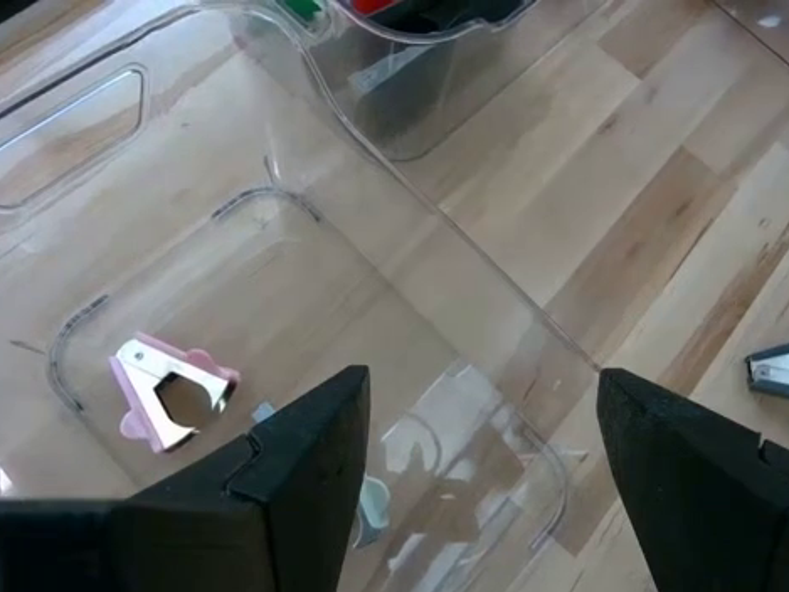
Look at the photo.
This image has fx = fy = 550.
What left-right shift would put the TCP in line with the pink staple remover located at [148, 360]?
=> left by 5.6 inches
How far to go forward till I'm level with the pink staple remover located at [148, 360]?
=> 4.9 inches
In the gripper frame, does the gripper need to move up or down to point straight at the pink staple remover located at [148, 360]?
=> down
